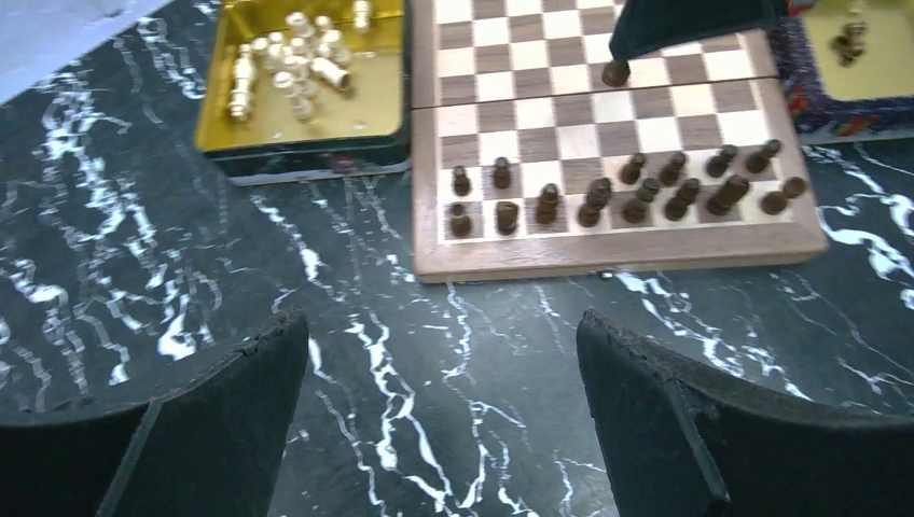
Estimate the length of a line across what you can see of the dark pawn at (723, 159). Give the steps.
True size ≈ 2.6 cm
Endpoints: (708, 175), (736, 147)
Apparent size = sqrt((736 - 708)^2 + (175 - 147)^2) = 40 px
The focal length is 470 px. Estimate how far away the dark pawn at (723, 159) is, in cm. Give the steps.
Depth = focal length * true size / apparent size = 470 * 2.6 / 40 = 30.6 cm
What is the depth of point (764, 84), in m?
0.359
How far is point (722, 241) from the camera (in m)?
0.326
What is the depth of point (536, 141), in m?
0.365
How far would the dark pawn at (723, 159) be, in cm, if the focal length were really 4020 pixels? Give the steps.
Depth = focal length * true size / apparent size = 4020 * 2.6 / 40 = 261.3 cm
